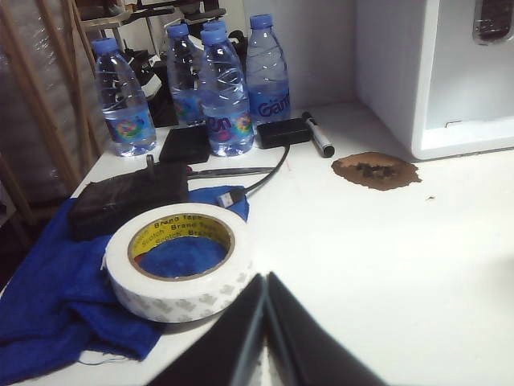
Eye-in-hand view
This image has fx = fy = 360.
the tape roll near (195,297) breadth = 4.3 in.
depth of the tape roll near (195,297) = 10.5 in.
the blue cloth near (61,311) distance from viewpoint = 11.4 in.
